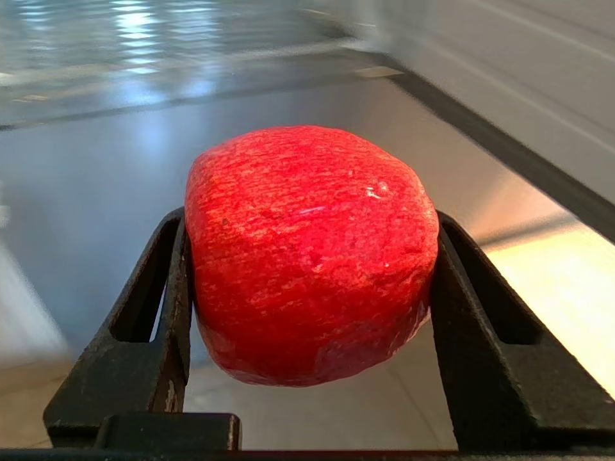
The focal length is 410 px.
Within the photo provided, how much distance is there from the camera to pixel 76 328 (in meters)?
0.78

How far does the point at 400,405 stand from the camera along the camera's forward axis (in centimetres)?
107.0

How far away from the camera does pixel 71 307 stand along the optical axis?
74.0 centimetres

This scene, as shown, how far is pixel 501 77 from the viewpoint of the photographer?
1.311 feet

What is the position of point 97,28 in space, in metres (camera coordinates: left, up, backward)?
(0.293, 0.282, -0.550)

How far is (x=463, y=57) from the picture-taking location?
424 millimetres

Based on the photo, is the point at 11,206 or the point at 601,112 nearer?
the point at 601,112

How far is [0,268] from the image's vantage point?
719 mm

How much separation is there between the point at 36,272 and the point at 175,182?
28.1 cm

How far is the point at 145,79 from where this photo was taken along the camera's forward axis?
54.4cm

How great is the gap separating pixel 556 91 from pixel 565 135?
1.51 inches

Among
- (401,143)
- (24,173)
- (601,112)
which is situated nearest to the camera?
(601,112)

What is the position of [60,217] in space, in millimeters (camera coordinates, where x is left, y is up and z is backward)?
(385, 21, -610)

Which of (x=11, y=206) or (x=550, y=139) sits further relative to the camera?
(x=11, y=206)

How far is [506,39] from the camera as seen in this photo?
1.248 ft

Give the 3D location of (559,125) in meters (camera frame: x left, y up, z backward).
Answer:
(-0.216, 0.090, -0.371)

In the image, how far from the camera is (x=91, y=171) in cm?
58.4

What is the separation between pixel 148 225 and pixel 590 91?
2.023ft

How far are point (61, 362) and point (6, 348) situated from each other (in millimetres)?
134

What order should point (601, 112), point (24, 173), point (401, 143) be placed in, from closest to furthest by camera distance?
point (601, 112) → point (24, 173) → point (401, 143)

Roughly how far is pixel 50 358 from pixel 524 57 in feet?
3.52

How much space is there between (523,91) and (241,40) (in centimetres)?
41.2

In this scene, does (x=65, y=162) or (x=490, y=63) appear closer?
(x=490, y=63)
